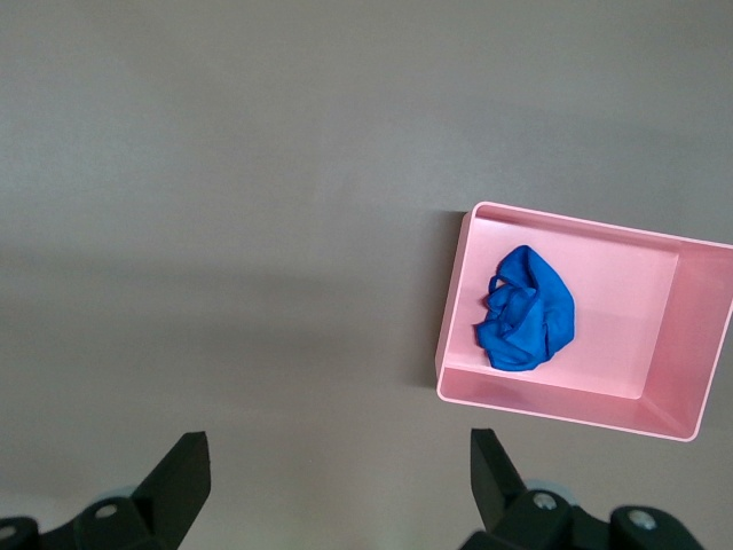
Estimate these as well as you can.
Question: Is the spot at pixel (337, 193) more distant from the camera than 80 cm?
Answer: no

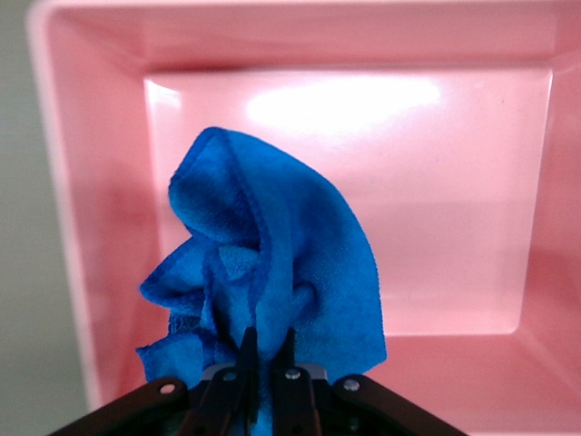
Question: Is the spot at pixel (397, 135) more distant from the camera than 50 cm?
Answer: no

